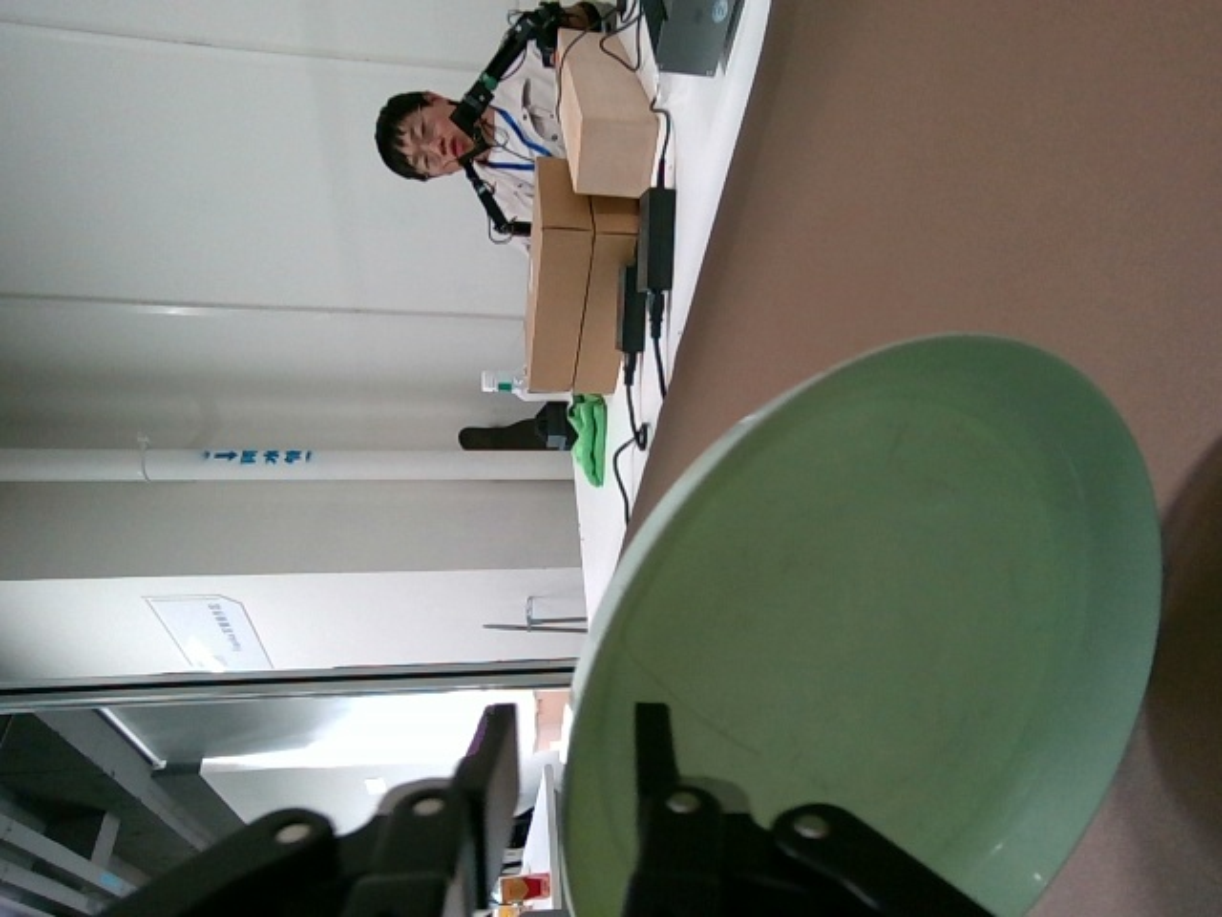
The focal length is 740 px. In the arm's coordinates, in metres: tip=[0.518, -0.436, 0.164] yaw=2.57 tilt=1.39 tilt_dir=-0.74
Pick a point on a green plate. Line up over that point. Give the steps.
Green plate: at (884, 606)
Where the gripper would land: (712, 736)
Gap right in the picture ≈ -0.003 m
Gap up in the picture ≈ 0.028 m
Picture right, in the arm's axes = (cos(yaw), sin(yaw)) = (cos(2.57), sin(2.57)) = (-0.841, 0.541)
Picture up, in the arm's axes = (-sin(yaw), cos(yaw)) = (-0.541, -0.841)
Move = gap right · picture right + gap up · picture up = -0.003 · (-0.841, 0.541) + 0.028 · (-0.541, -0.841) = (-0.013, -0.025) m
Goal = tip + move = (0.518, -0.436) + (-0.013, -0.025) = (0.505, -0.461) m
Distance to move = √((-0.013)² + (-0.025)²) = 0.028 m
Lined up before the move (within 0.02 m)? 0.028 ≥ 0.02, so no
